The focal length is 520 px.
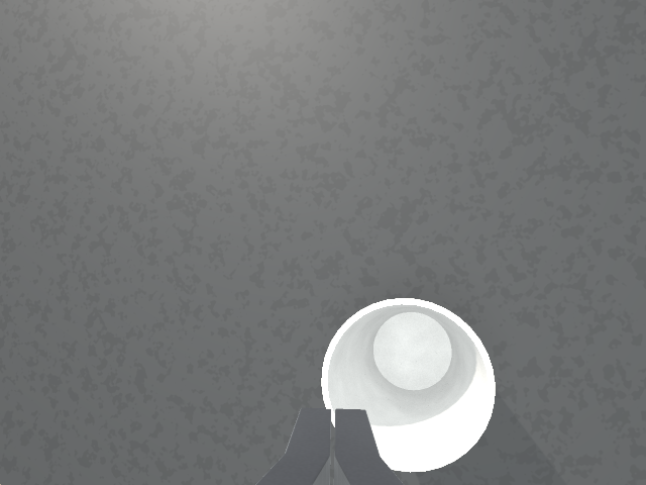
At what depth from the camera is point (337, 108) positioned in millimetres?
370

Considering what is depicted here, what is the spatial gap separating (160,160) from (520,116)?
0.259m

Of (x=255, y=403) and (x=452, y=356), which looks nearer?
(x=452, y=356)

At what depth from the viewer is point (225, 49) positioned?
0.389 meters

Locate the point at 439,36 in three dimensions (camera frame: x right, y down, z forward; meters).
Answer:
(0.080, -0.141, 0.358)

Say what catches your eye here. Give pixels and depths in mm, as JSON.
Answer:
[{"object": "cup", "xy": [412, 381], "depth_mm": 347}]

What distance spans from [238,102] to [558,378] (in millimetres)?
290

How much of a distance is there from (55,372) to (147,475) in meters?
0.108

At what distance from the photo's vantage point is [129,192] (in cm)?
39.9

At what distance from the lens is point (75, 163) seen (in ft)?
1.345

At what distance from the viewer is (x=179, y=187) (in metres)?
0.391

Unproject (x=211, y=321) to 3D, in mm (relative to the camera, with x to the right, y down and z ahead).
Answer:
(-82, 58, 382)

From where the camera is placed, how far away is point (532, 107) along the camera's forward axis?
34.4 cm

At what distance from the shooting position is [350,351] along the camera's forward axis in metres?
0.295

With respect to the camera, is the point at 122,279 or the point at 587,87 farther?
the point at 122,279

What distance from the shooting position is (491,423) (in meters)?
0.340

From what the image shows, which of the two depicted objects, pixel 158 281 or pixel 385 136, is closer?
pixel 385 136
